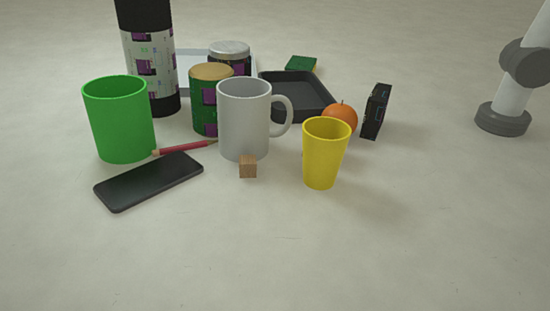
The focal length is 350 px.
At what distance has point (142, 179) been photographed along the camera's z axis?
19.05 inches

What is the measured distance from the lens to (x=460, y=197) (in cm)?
50.5

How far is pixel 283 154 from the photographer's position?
1.872 ft

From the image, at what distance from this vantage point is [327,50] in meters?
1.034

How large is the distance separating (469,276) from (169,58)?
54.4 cm

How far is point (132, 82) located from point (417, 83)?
2.123 feet

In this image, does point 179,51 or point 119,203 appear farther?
point 179,51

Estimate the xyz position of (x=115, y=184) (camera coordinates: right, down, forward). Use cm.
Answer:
(-21.8, 3.9, 47.3)

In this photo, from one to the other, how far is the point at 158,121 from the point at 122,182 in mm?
192

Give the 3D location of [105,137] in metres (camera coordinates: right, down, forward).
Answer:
(-0.244, -0.026, 0.498)

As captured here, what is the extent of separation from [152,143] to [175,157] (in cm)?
4.8

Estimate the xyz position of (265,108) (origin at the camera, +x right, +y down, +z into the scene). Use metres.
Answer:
(-0.014, -0.069, 0.510)

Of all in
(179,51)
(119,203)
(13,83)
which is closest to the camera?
(119,203)

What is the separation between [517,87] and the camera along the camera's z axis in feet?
2.042

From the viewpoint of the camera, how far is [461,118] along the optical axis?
71.2 centimetres

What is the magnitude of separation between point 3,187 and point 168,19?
1.150 ft

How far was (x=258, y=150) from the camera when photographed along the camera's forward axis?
0.541 metres

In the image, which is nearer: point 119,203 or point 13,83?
point 119,203

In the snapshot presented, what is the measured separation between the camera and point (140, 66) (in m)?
0.592

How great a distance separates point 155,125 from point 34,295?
346mm

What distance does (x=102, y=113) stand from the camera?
0.476 m

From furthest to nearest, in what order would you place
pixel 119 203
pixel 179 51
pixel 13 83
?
pixel 179 51 > pixel 13 83 > pixel 119 203
